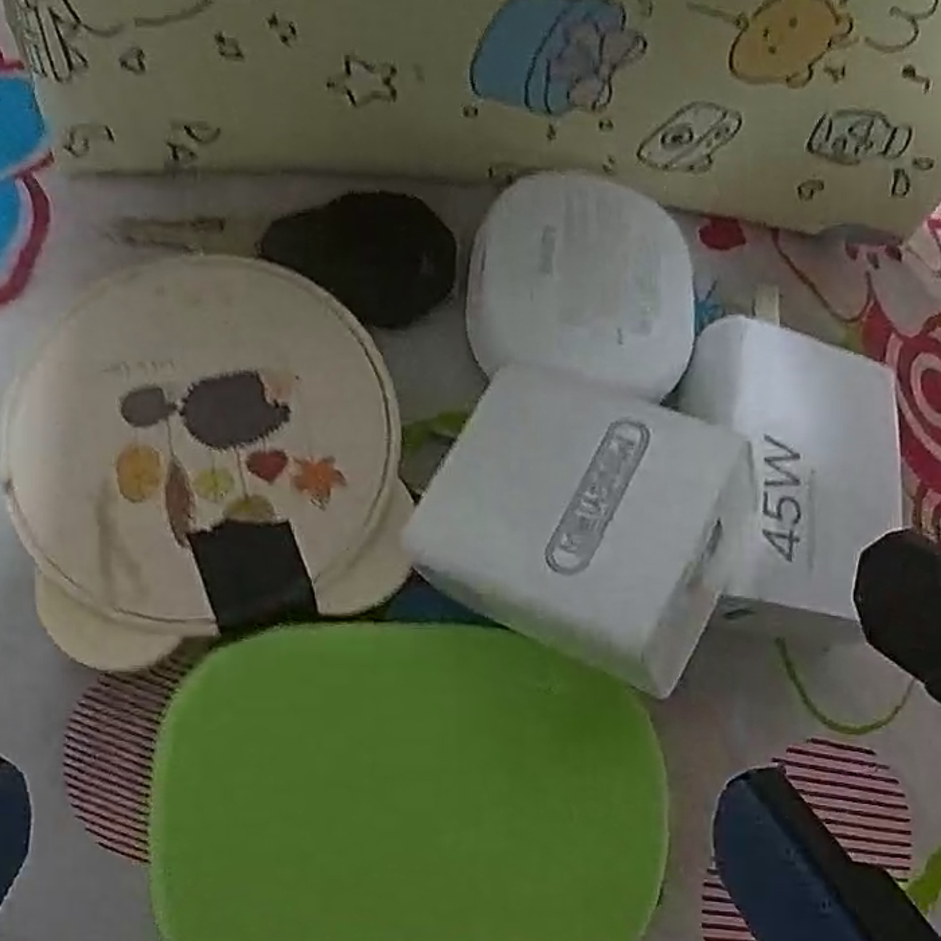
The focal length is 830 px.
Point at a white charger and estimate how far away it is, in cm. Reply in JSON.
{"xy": [577, 512], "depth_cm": 11.9}
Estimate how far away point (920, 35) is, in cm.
10.4
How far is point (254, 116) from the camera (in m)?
0.143
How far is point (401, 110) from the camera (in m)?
0.142
